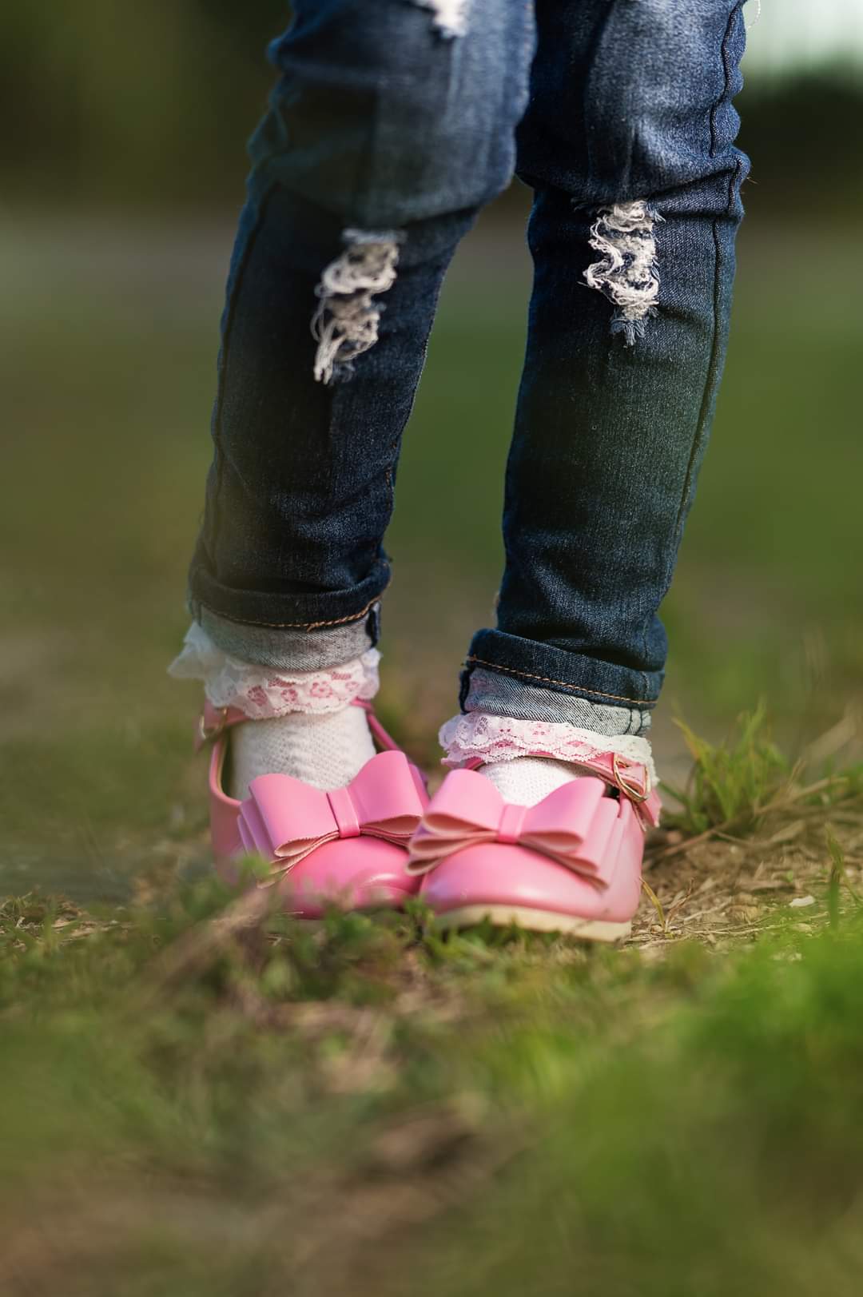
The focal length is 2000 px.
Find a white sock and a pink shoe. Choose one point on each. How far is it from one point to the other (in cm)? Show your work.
White sock: at (301, 749), depth ≈ 66.9 cm
Pink shoe: at (538, 853), depth ≈ 61.0 cm
Gap in the image plane ≈ 8.1 cm
Depth gap = 66.9 - 61.0 = 5.9 cm
Distance = √(gap in the image plane² + depth gap²) = √(8.1² + 5.9²) = 10.0 cm
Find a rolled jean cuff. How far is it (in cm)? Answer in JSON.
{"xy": [555, 685], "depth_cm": 64.6}
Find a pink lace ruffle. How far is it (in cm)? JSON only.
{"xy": [532, 741], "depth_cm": 64.3}
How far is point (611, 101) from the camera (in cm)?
60.7
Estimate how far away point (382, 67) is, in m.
0.56
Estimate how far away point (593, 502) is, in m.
0.64
